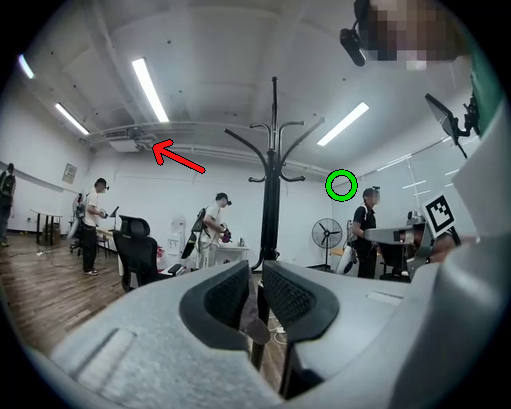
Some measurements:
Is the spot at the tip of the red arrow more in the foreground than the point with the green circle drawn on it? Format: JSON {"value": true}
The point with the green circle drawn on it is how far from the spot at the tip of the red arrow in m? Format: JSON {"value_m": 5.08}
